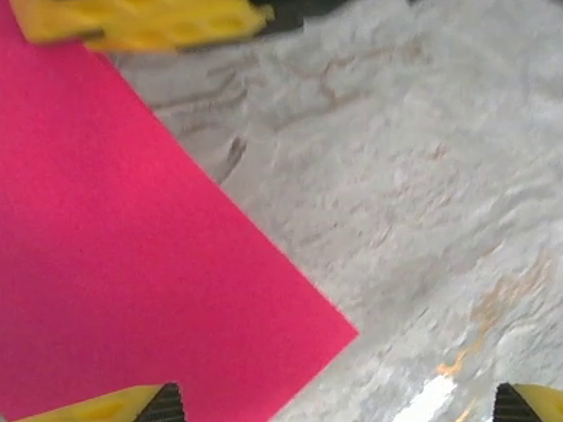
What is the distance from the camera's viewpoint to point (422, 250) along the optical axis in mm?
228

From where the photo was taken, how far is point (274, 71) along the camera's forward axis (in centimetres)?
22.9

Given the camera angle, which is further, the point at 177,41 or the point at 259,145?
the point at 259,145

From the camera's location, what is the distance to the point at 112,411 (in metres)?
0.08

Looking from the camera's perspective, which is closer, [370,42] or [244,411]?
[244,411]

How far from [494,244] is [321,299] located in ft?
0.27

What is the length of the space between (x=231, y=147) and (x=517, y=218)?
0.13 m

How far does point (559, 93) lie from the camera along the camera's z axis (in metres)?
0.27

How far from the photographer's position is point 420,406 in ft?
0.69

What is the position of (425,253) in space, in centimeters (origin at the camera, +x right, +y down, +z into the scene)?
(5.9, 1.7, 22.7)

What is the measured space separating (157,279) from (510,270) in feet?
0.48

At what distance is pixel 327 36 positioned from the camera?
0.24 m

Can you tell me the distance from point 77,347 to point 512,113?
0.21 metres

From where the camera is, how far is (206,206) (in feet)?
0.68

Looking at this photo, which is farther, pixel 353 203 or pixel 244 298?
pixel 353 203

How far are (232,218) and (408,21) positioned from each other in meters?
0.13

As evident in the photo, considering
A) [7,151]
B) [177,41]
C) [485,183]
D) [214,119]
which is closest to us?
[177,41]

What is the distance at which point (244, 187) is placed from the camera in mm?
213

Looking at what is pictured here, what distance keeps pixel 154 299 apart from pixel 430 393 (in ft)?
0.35

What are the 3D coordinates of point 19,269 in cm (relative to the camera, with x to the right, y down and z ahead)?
(-8.1, 1.8, 18.4)

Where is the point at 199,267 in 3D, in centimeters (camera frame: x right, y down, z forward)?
(-2.8, 1.9, 20.0)

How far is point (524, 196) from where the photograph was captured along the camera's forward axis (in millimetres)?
249

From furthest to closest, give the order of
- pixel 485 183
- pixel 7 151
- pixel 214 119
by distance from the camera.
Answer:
1. pixel 485 183
2. pixel 214 119
3. pixel 7 151
